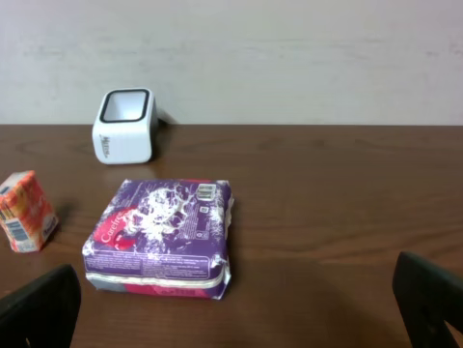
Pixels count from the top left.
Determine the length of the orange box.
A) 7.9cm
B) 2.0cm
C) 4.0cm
A
